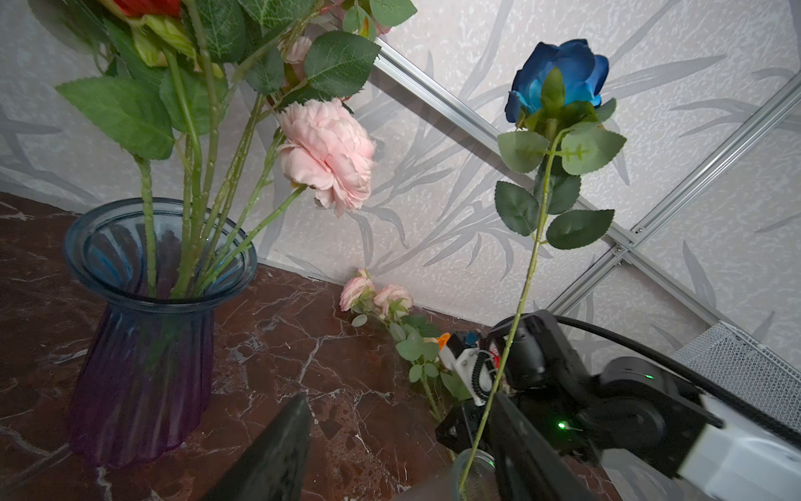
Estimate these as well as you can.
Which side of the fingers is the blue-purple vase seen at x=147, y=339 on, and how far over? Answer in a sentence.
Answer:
Measured left/right from the fingertips, the blue-purple vase seen at x=147, y=339 sits 6.9 inches to the left.
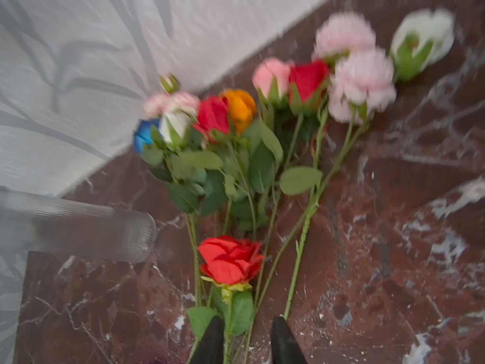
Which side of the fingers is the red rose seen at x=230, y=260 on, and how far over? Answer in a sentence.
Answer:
Measured left/right from the fingertips, the red rose seen at x=230, y=260 sits 0.5 inches to the left.
